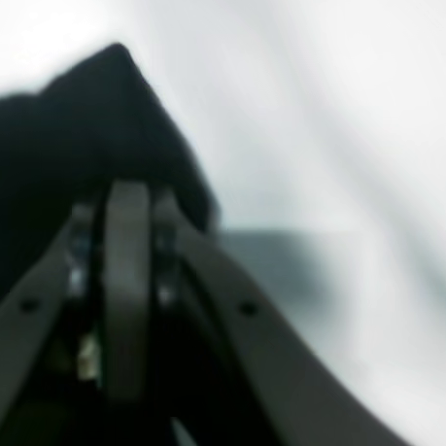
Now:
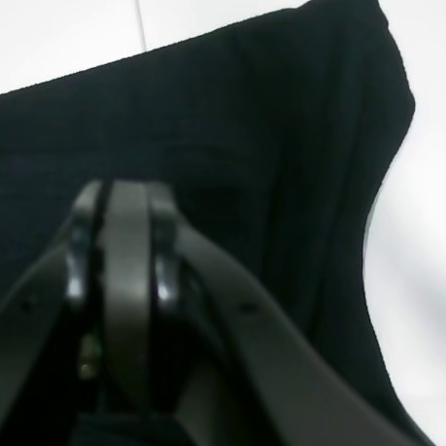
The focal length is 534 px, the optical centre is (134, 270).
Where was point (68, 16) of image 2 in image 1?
out of view
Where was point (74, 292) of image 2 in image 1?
on the gripper
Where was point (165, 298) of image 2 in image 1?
moved
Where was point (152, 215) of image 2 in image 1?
on the gripper
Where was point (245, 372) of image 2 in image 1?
on the gripper
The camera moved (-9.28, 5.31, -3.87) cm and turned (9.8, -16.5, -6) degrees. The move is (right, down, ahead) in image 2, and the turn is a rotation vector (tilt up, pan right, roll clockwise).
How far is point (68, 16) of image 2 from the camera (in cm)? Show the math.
Same point in image 1: out of view, so can't triangulate
Depth by eye ≈ 22.2 cm
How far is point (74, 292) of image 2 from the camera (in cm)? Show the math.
Same point in image 1: it moves with the camera, so can't triangulate
Depth by eye ≈ 9.0 cm
